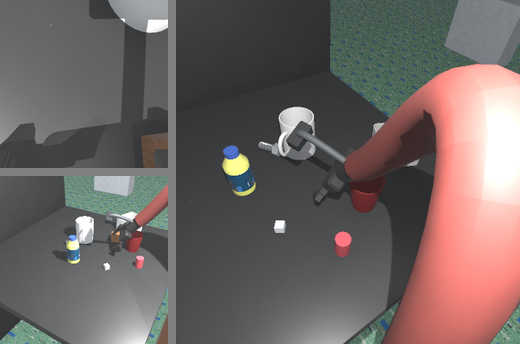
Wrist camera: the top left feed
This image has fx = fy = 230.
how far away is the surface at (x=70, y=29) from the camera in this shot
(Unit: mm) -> 192
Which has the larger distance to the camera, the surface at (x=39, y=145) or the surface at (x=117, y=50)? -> surface at (x=117, y=50)
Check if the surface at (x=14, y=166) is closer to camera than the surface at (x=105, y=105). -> Yes.
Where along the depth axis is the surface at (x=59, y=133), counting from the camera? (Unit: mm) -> 180
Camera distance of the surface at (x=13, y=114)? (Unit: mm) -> 171
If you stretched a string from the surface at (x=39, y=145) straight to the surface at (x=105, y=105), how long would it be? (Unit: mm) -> 63
